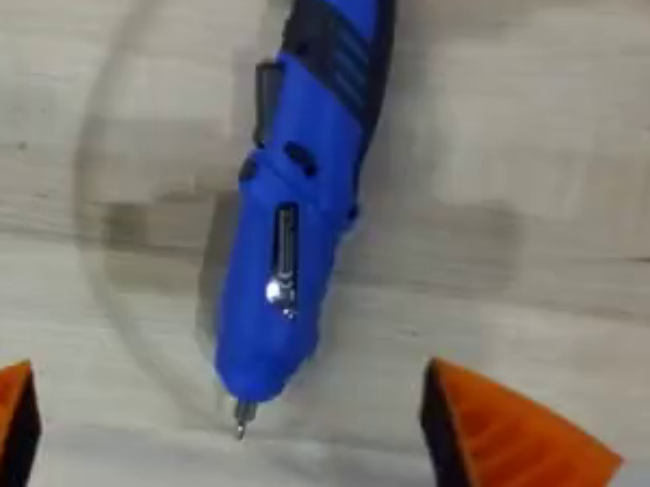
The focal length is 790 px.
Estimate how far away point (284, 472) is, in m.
0.425
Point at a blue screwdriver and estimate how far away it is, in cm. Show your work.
Pixel: (321, 85)
Edges: (241, 189), (356, 210)
Size in pixels = √((356 − 241)² + (210 − 189)²) = 117 px
Physical size ≈ 5.1 cm
Distance = focal length × physical size / size in pixels = 790 × 5.1 / 117 = 34.4 cm
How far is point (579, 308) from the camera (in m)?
0.394
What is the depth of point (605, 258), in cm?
38.5
